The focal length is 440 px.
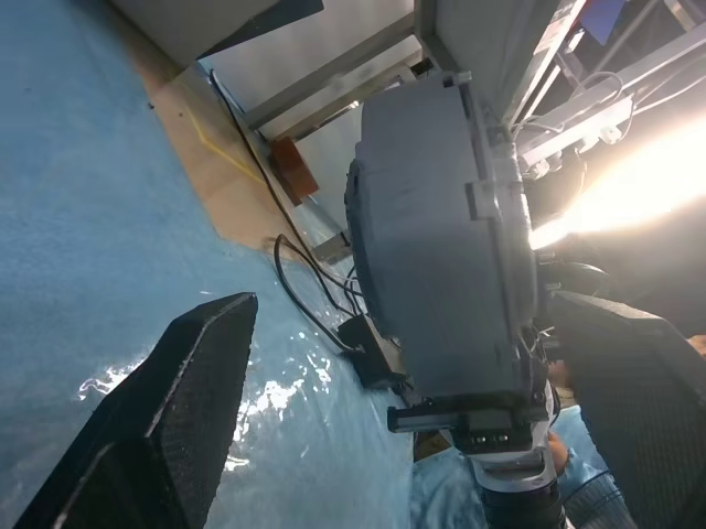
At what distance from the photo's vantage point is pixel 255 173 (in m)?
0.783

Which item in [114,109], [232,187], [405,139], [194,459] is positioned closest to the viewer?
[194,459]

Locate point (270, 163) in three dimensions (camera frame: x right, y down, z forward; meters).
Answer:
(-0.183, -0.232, 0.953)

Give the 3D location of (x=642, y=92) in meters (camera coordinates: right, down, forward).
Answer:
(0.434, -0.266, 0.639)

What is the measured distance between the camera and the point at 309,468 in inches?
12.63

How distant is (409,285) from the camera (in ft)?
0.353

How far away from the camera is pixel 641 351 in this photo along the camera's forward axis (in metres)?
0.073

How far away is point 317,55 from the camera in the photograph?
0.896 meters

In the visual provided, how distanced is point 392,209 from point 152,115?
405 millimetres

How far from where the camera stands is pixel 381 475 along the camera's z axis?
480 mm

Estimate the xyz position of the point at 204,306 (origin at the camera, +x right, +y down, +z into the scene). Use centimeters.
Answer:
(-3.0, 0.8, 8.8)

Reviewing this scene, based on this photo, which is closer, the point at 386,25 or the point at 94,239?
the point at 94,239

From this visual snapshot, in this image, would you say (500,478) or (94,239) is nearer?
(94,239)

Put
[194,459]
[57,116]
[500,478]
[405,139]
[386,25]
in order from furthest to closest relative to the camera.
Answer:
1. [386,25]
2. [500,478]
3. [57,116]
4. [405,139]
5. [194,459]

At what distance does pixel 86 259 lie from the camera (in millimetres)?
217

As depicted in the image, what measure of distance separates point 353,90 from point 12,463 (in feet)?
3.139

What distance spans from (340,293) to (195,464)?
0.809m

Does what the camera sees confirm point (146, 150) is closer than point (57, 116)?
No

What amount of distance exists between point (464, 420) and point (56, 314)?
187 millimetres

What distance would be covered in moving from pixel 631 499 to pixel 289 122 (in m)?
1.000

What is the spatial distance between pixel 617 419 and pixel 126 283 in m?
0.237

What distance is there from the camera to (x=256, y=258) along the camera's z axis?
0.491 metres

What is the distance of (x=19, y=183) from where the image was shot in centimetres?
20.1
